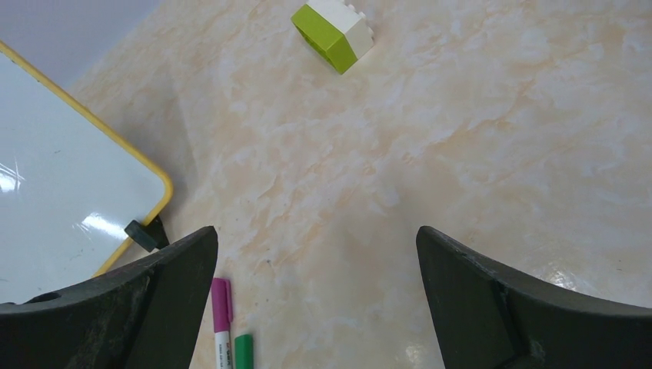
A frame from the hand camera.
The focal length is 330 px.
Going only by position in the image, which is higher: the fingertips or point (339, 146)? Point (339, 146)
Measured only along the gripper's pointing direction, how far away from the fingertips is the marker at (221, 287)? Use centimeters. 2.7 cm
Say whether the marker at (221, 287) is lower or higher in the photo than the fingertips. Lower
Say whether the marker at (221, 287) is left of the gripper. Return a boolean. True
